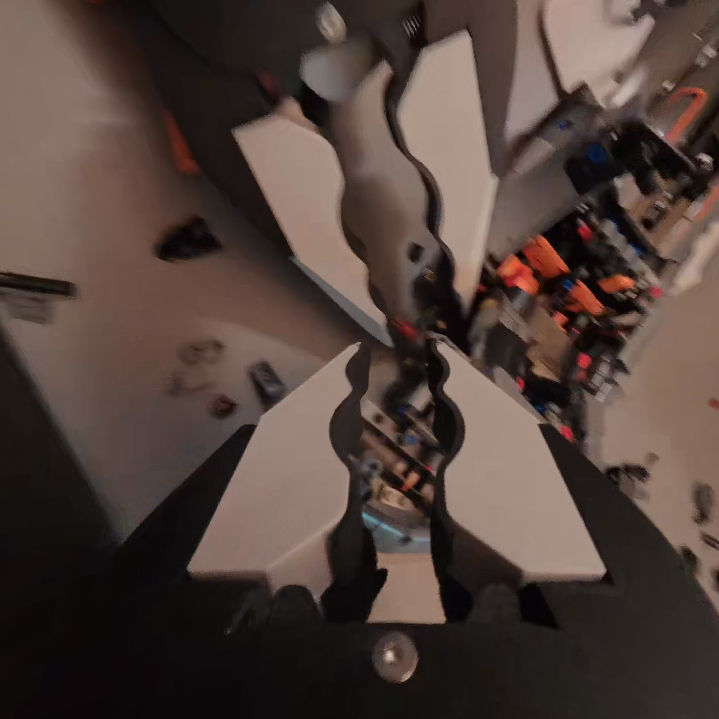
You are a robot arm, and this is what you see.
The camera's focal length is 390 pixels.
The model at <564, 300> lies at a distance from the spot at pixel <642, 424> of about 153mm.
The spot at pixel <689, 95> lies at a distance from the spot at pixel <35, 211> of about 271mm.
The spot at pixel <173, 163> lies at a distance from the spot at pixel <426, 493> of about 182mm.
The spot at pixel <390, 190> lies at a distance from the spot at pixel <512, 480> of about 174mm.
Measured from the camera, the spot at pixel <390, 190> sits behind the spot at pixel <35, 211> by 55mm.
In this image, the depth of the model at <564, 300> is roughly 190mm.
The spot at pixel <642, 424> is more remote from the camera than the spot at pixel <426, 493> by 79mm.
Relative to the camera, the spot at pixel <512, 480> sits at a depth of 75mm.
